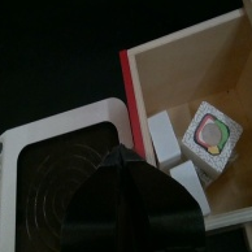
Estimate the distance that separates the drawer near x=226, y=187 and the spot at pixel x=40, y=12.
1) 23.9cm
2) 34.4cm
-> 2) 34.4cm
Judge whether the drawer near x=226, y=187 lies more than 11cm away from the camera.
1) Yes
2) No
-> 1) Yes
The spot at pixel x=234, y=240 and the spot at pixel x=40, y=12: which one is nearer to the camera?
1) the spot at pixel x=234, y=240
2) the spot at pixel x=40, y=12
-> 1) the spot at pixel x=234, y=240
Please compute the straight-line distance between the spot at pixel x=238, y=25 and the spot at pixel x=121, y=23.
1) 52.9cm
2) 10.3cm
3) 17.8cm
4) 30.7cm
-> 3) 17.8cm
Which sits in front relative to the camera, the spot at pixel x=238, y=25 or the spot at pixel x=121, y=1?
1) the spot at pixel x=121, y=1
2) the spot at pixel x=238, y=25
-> 2) the spot at pixel x=238, y=25
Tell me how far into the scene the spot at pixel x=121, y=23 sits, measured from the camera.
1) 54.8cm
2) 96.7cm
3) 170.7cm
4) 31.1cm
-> 4) 31.1cm
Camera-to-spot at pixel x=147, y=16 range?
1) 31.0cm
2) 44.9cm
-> 1) 31.0cm
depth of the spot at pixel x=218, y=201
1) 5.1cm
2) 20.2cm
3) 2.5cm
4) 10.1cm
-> 2) 20.2cm
